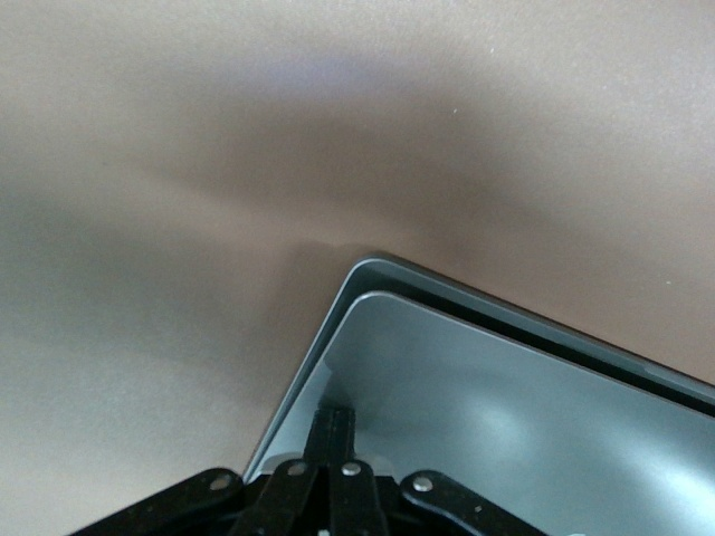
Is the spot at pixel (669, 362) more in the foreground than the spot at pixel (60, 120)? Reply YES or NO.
NO.
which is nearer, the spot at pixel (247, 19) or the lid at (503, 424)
I'd say the spot at pixel (247, 19).
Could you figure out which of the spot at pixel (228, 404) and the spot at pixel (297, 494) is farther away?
Looks like the spot at pixel (228, 404).
